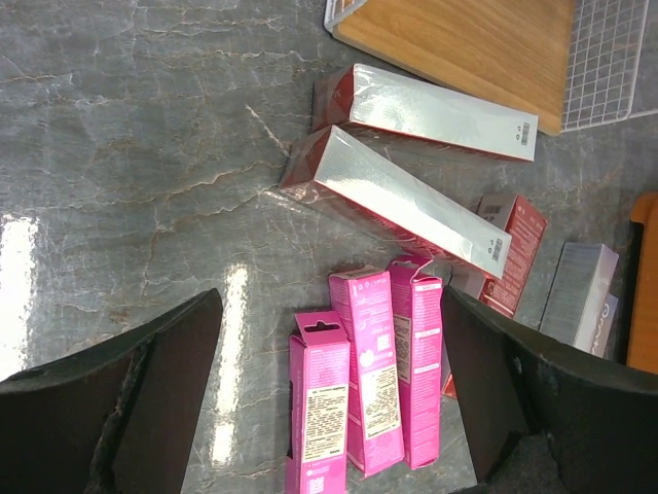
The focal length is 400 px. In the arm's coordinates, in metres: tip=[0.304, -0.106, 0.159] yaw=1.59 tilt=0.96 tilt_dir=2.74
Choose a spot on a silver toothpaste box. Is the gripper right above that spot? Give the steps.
Silver toothpaste box: pixel (336, 175)
Spot straight below the gripper: (224, 270)
Gap right in the image ≈ 0.053 m
Gap up in the image ≈ 0.060 m
Image right, in the arm's axes = (cos(yaw), sin(yaw)) = (cos(1.59), sin(1.59)) = (-0.019, 1.000)
Image up, in the arm's axes = (-sin(yaw), cos(yaw)) = (-1.000, -0.019)
Move = gap right * image right + gap up * image up = 0.053 * (-0.019, 1.000) + 0.060 * (-1.000, -0.019) = (-0.061, 0.052) m
New position = tip + move = (0.304, -0.106) + (-0.061, 0.052) = (0.243, -0.054) m
Distance to move = sqrt((-0.061)^2 + 0.052^2) = 0.080 m
Lined up (within 0.02 m)? 0.080 >= 0.02, so no
